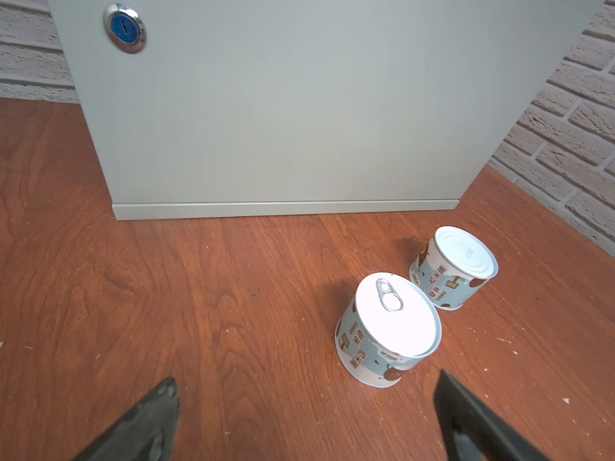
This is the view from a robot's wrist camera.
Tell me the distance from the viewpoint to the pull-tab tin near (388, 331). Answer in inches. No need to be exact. 8 inches.
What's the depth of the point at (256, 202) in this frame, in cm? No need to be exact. 34 centimeters.
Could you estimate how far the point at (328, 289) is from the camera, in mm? 294 millimeters.
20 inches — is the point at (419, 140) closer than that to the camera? Yes.
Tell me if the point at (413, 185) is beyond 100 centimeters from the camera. No.
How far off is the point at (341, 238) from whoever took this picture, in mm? 360 millimeters.
